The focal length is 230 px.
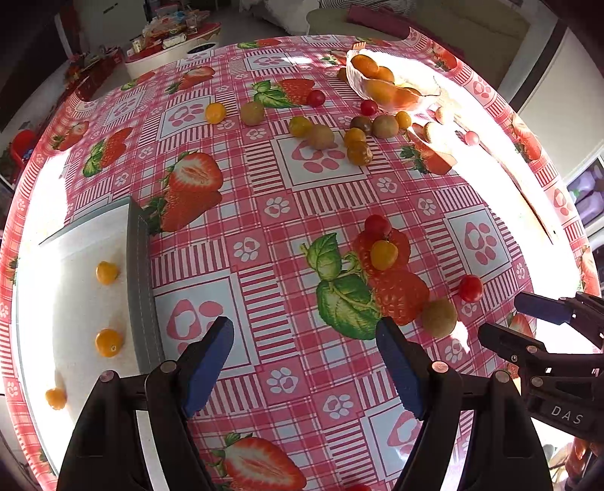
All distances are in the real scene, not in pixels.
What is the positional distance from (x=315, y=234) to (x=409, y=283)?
0.078m

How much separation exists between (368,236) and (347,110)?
0.161 metres

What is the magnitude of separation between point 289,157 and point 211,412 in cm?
21.0

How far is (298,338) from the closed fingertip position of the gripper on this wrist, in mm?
21

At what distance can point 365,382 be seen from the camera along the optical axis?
0.440ft

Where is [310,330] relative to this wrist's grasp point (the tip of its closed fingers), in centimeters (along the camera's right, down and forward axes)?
(0.4, 1.2, 1.5)

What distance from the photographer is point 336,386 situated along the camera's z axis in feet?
0.437

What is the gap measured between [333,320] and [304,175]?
0.384ft

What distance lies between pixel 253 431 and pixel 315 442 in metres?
0.041

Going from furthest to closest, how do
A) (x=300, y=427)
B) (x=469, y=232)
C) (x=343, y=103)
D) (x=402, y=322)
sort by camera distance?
(x=343, y=103) → (x=469, y=232) → (x=402, y=322) → (x=300, y=427)

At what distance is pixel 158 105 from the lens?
22.8cm

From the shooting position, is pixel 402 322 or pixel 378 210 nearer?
pixel 402 322

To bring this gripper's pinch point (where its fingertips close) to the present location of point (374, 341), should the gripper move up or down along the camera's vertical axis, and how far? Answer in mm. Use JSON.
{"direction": "down", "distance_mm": 21}

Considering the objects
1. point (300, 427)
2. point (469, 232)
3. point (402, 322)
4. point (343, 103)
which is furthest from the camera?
point (343, 103)

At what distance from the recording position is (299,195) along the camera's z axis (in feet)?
0.586

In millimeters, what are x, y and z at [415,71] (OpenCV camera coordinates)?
(157, -264, 223)

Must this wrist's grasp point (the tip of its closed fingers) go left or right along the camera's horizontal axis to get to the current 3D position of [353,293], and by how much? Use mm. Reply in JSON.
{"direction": "right", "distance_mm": 33}

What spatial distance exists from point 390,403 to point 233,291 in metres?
0.133

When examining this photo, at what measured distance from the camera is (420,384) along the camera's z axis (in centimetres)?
6.3

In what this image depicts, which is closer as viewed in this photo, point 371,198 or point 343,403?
point 343,403

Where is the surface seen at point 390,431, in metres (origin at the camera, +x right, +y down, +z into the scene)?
(0.060, 0.121, 0.121)

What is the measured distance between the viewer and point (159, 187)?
7.04 inches

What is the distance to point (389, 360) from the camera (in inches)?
3.57

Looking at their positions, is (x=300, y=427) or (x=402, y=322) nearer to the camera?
(x=300, y=427)

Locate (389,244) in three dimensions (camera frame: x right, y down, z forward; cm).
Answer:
(5.7, -0.9, 15.0)

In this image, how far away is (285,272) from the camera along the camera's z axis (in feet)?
0.516

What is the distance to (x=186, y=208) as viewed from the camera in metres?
0.170
